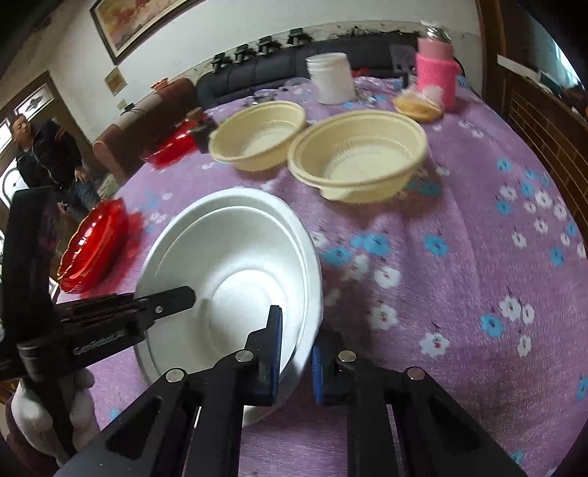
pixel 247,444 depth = 10.8 cm
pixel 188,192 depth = 33.0 cm
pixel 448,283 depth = 14.5 cm
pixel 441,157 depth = 23.3 cm
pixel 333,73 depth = 34.8 cm
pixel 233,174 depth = 32.0 cm
